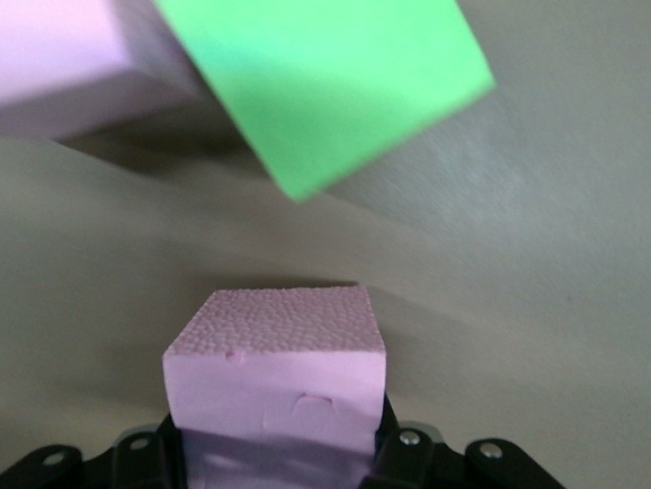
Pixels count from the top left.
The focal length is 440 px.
Locate a pink cube with one point. Write "None" for anything that's not in the picture.
=> <276, 383>
Camera-to-point at <328, 25> range? Answer in a sentence.
=> It's roughly 102 millimeters from the lens.
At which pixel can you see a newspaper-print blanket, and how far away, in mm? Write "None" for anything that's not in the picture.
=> None
Locate a green cube with one point. Write "None" for anything that's not in the picture.
=> <319, 67>
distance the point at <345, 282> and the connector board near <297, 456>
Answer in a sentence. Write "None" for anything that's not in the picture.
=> None
